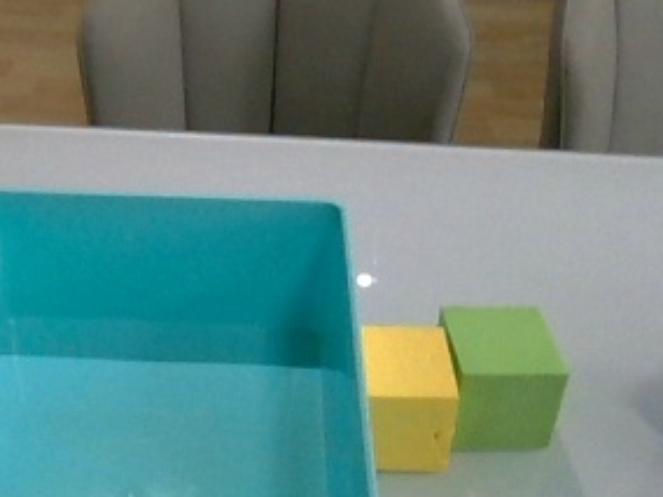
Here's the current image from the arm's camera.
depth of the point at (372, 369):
53.0 centimeters
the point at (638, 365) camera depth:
65.6 centimeters
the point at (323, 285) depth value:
59.8 centimeters
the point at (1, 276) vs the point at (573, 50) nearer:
the point at (1, 276)
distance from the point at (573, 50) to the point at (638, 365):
44.0 centimeters
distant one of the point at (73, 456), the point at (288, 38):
the point at (288, 38)
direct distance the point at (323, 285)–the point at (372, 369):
8.6 centimeters
